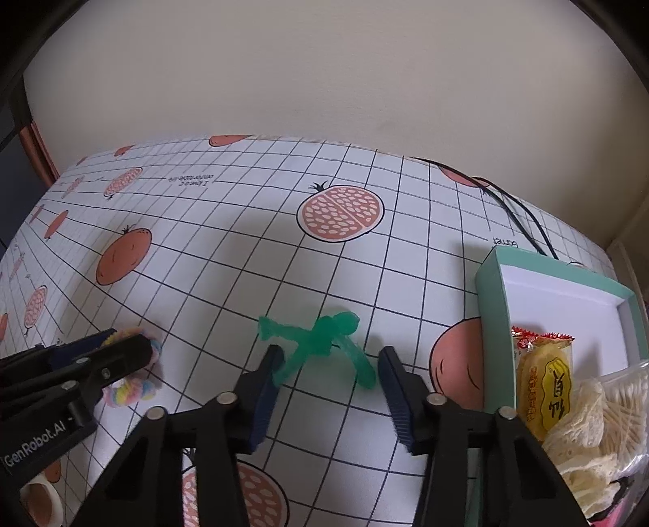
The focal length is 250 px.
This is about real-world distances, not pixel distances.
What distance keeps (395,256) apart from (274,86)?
0.30 meters

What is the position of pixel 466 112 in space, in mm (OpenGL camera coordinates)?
(168, 214, -216)

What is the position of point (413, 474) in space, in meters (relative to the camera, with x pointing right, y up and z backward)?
(0.043, -0.094, -0.094)

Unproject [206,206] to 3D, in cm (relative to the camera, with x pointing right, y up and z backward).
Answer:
(-10.9, 7.2, -19.5)

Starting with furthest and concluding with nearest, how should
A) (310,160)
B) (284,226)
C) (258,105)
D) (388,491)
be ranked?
(258,105) > (310,160) > (284,226) > (388,491)

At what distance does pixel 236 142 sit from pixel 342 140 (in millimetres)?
148

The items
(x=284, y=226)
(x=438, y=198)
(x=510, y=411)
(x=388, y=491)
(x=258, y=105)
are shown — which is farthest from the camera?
(x=258, y=105)

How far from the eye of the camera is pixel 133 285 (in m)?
0.15

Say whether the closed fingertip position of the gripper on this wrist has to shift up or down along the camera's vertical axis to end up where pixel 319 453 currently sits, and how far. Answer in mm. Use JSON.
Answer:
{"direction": "down", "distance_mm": 45}

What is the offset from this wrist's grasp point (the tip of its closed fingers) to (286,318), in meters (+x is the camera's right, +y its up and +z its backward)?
(-0.025, 0.018, -0.011)

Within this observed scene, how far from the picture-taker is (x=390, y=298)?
0.15 m

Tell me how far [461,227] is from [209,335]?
20.2 centimetres

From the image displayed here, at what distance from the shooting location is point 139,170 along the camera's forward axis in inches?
9.86

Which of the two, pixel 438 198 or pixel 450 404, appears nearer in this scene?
pixel 450 404

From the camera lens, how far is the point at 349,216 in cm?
18.4

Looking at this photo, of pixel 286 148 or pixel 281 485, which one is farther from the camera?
pixel 286 148

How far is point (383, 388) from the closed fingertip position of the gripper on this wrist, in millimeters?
34

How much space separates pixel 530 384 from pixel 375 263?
12.3 centimetres

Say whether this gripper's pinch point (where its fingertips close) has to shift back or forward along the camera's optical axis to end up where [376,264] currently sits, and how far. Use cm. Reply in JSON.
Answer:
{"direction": "forward", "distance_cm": 3.2}

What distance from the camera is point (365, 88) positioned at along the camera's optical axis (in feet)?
0.78

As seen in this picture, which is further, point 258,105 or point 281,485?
point 258,105

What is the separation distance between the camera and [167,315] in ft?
0.46

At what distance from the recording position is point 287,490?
0.09 m

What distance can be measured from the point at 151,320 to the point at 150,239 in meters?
0.09

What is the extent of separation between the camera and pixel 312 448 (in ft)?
0.34

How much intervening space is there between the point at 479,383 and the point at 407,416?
0.08 m

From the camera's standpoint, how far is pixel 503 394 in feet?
0.31
